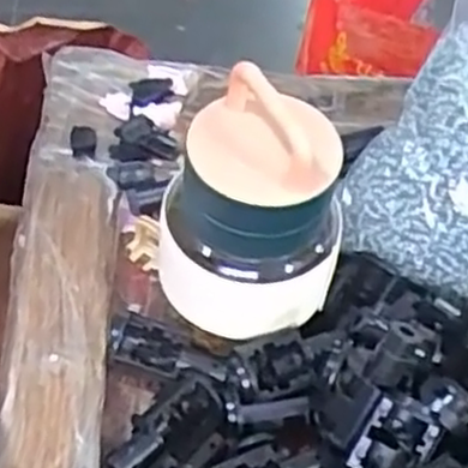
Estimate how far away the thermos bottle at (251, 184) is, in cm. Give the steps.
Edges: (246, 60), (246, 339)
Physical span: about 11.5 cm
Span in the image = 339 - 60 = 279 px
Focal length: about 850 px
Distance from the camera = focal length * physical span / span in the image = 850 * 11.5 / 279 = 35.0 cm
